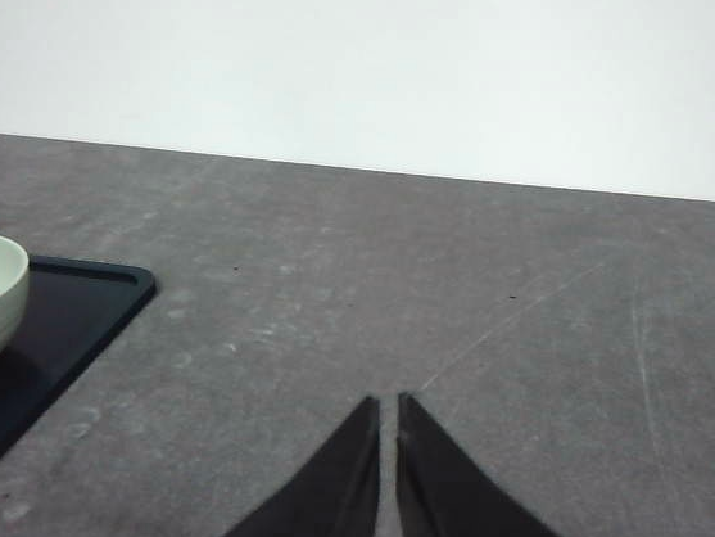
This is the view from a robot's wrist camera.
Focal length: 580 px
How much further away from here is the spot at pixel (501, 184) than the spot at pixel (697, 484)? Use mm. 427 mm
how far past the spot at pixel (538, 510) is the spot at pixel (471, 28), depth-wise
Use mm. 362 mm
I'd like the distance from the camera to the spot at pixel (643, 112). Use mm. 649 mm
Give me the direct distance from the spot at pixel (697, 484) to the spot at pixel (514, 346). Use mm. 139 mm
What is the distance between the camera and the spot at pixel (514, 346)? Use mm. 400 mm
